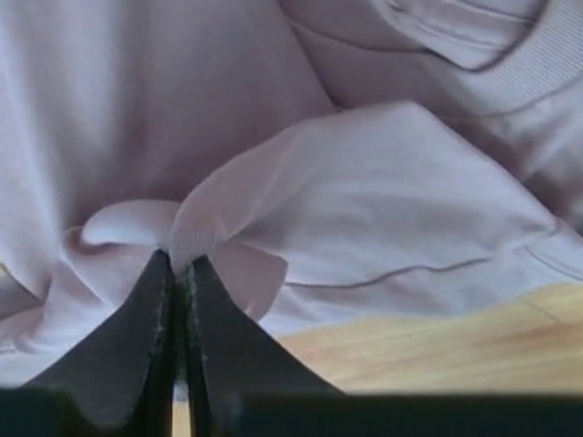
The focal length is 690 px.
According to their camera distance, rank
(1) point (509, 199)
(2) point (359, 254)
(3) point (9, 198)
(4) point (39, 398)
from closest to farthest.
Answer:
(4) point (39, 398), (1) point (509, 199), (2) point (359, 254), (3) point (9, 198)

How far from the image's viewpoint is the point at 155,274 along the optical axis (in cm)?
12.2

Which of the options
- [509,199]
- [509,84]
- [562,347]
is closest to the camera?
[509,84]

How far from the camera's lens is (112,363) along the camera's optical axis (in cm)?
8.3

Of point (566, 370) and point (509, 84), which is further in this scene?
point (566, 370)

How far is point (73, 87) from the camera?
0.729 ft

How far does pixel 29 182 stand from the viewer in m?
0.261

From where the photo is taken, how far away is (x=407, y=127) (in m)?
0.209

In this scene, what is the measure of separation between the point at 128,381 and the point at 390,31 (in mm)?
151

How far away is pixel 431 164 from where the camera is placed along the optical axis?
0.721ft

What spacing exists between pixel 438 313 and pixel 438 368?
0.191ft

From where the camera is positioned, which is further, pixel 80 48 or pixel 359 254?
pixel 359 254

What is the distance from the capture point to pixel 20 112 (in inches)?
9.02

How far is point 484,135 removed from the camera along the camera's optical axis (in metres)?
0.220

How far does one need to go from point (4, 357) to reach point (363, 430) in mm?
361

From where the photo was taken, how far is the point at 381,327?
312 mm

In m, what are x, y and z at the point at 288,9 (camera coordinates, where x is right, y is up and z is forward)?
(-0.001, 0.063, 0.205)

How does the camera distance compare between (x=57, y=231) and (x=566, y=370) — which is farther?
(x=566, y=370)

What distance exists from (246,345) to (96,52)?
0.152 m

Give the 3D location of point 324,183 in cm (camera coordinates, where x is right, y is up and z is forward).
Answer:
(1.0, 1.1, 22.8)

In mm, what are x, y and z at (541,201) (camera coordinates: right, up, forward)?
(79, 6, 234)

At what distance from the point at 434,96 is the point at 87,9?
0.109 meters

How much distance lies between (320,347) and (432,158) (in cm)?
13.8
